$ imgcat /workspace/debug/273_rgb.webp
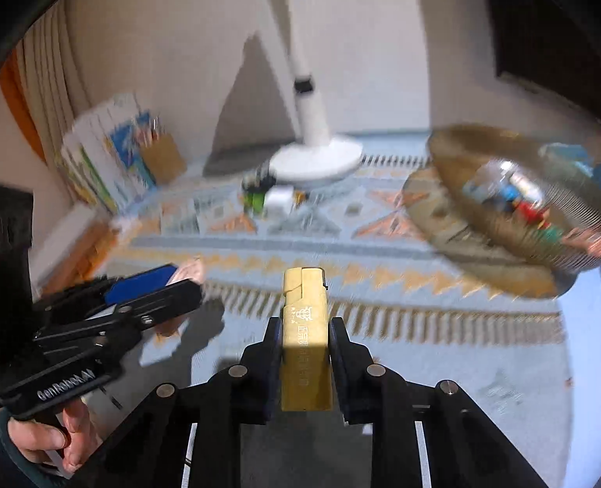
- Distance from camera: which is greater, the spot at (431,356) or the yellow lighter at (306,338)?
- The spot at (431,356)
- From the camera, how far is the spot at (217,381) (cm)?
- 6 centimeters
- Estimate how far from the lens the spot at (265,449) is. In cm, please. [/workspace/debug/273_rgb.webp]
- 11 centimeters
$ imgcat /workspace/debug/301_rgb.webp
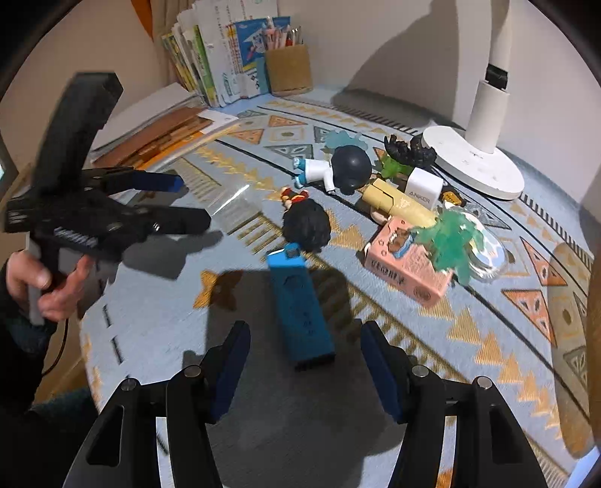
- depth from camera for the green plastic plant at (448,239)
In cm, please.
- 12 centimeters
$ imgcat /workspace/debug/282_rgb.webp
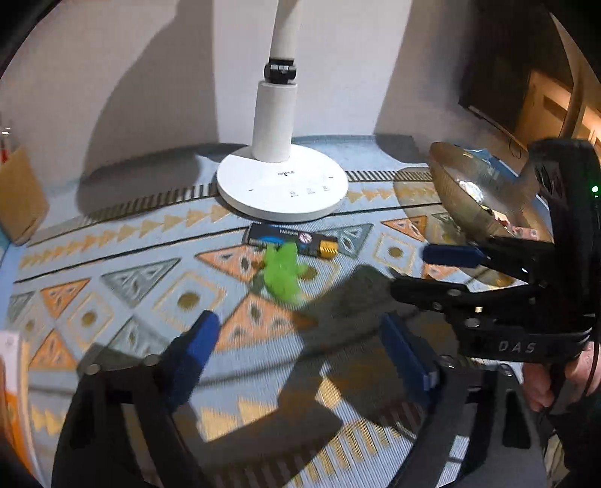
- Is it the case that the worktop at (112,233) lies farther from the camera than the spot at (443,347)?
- Yes
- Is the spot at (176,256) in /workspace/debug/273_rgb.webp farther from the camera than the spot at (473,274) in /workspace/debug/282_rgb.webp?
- Yes
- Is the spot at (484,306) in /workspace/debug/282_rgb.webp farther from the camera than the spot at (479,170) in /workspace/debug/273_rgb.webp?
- No
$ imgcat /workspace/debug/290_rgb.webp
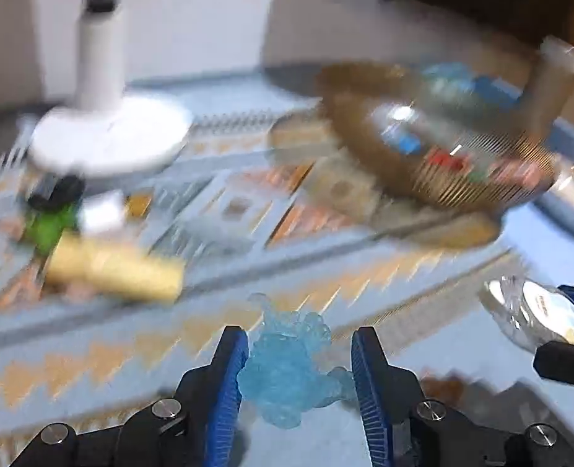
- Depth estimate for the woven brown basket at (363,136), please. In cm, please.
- 28 centimeters
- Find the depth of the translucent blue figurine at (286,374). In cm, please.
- 11 centimeters
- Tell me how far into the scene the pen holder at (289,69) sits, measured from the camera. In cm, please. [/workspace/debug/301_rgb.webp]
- 35 centimeters
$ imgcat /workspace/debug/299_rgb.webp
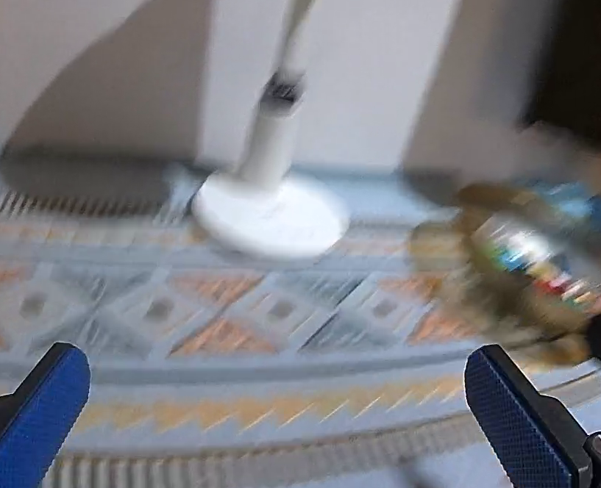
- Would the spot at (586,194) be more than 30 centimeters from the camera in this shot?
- Yes
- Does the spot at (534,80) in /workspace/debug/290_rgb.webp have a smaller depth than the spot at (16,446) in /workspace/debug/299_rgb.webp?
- No
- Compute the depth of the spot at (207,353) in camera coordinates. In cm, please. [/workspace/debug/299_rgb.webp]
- 31 centimeters
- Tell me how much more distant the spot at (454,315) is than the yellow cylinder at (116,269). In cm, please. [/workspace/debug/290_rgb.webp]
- 5 centimeters
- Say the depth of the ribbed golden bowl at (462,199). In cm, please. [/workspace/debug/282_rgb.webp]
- 21 centimeters
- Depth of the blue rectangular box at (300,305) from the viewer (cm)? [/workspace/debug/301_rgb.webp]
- 13 centimeters
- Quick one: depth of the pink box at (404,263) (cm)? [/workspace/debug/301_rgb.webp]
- 13 centimeters
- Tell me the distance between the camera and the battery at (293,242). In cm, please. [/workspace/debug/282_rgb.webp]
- 19 centimeters
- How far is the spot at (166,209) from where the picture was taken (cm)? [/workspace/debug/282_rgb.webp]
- 22 centimeters
